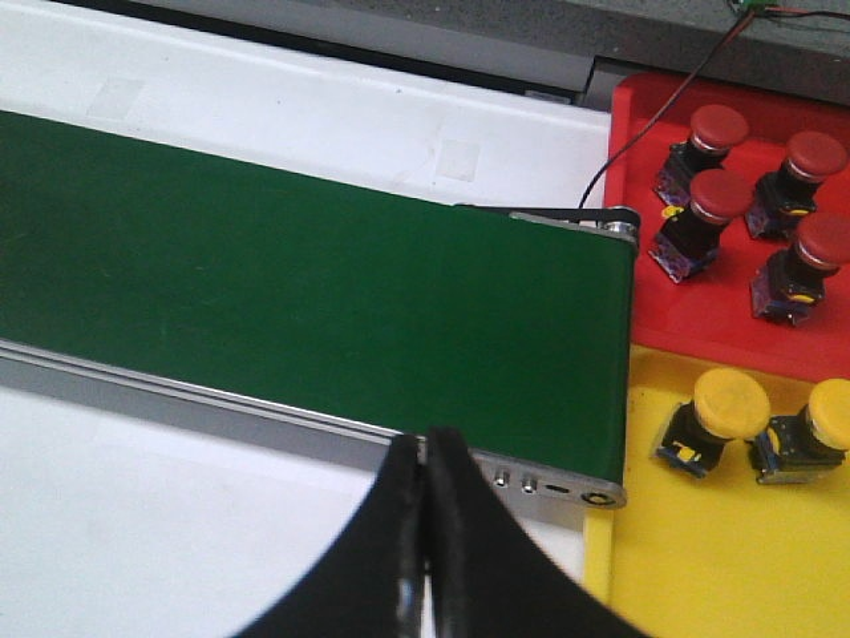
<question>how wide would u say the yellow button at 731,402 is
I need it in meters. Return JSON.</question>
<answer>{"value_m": 0.036}</answer>
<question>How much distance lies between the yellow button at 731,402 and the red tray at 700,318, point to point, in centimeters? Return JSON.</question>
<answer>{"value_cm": 12.7}</answer>
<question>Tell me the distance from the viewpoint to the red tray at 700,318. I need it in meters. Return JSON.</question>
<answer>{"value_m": 0.444}</answer>
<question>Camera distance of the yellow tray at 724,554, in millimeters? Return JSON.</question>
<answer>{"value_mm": 363}</answer>
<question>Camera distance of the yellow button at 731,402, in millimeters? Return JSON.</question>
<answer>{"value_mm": 328}</answer>
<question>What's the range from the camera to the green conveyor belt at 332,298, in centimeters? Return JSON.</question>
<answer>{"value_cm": 35.9}</answer>
